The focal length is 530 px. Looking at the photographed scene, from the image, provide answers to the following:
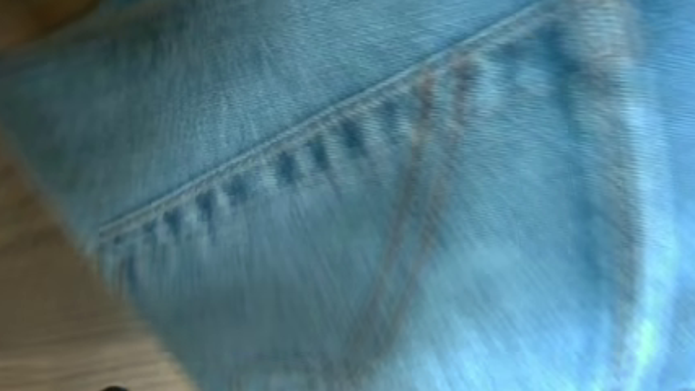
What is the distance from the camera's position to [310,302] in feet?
0.64

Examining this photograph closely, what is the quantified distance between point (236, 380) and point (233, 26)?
130mm

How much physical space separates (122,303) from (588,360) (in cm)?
20.1

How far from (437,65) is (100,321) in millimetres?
143

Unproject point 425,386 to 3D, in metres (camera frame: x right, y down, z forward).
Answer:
(0.033, 0.082, 0.223)

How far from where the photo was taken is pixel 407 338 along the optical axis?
21.1 cm

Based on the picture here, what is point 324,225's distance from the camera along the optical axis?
0.606 feet

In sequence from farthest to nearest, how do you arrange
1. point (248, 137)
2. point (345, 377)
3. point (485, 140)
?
point (345, 377) → point (485, 140) → point (248, 137)

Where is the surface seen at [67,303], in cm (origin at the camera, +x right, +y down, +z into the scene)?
(-9.6, 3.7, 17.2)

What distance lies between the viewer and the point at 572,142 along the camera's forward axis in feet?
0.64

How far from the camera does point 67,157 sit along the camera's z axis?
0.15 meters

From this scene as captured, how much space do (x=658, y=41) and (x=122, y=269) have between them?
19.7 cm

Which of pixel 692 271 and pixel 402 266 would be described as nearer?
pixel 402 266

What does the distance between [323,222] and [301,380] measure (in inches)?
2.72

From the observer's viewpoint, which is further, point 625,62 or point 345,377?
point 345,377

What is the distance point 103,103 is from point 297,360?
0.12 meters

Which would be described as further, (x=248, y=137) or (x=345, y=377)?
(x=345, y=377)

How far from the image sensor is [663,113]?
7.88 inches

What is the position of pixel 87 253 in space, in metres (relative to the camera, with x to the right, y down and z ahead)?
(-0.086, 0.019, 0.167)

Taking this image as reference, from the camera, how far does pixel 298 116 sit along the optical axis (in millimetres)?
168

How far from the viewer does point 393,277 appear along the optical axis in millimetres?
199

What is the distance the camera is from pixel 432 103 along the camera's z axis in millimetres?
177

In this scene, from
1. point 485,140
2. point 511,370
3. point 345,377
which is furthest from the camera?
point 511,370
